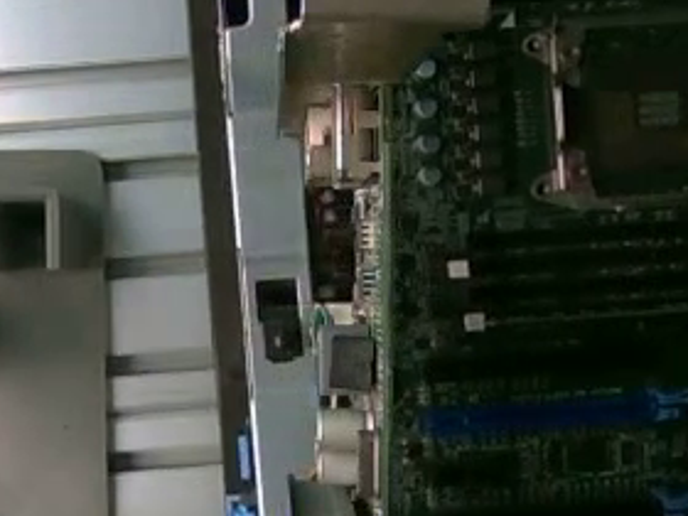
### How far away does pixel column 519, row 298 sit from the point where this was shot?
Close to 38.3 centimetres.

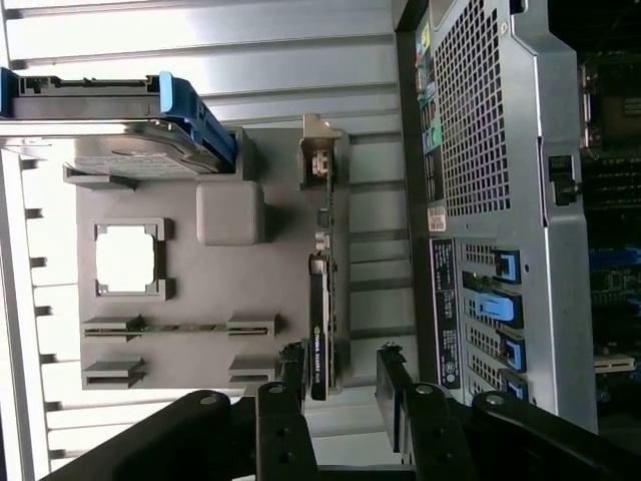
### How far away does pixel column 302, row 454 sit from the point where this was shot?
Close to 7.7 centimetres.

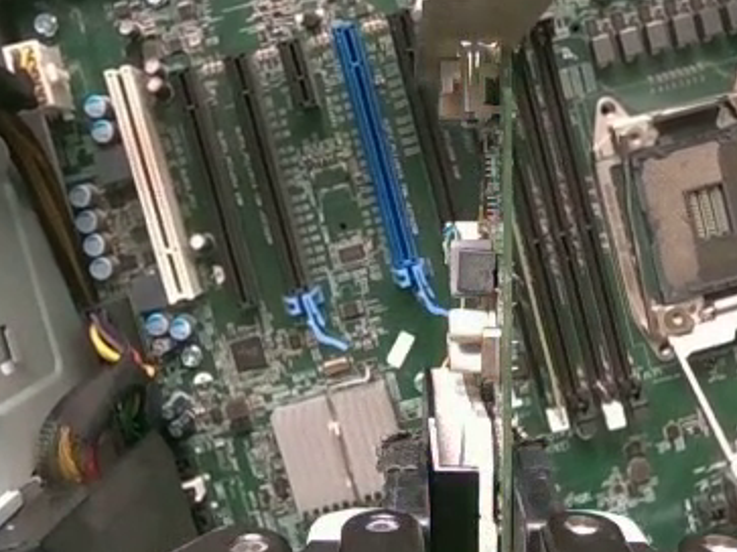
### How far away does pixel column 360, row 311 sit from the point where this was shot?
Close to 30.1 centimetres.

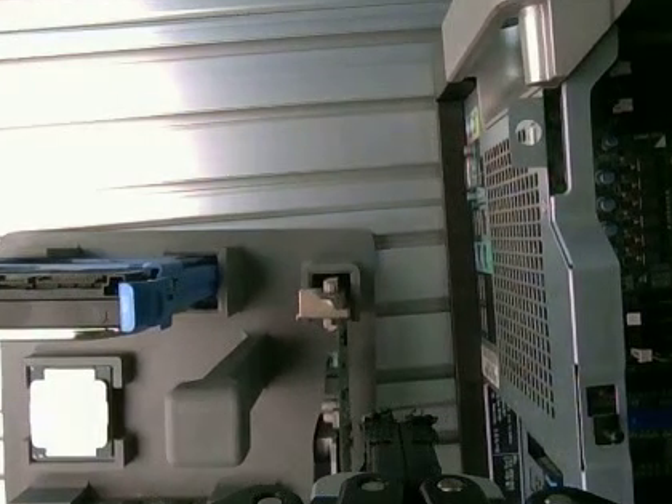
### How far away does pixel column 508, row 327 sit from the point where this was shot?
Close to 29.0 centimetres.

